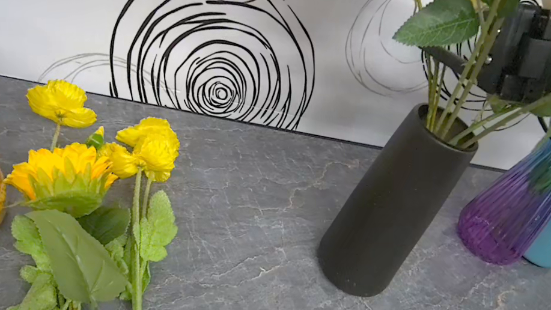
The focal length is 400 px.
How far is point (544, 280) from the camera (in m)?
0.646
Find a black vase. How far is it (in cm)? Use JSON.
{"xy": [399, 196], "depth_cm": 38.6}
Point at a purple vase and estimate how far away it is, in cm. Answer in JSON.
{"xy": [503, 218], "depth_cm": 59.1}
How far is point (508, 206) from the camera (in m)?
0.583
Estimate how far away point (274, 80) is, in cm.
65.9
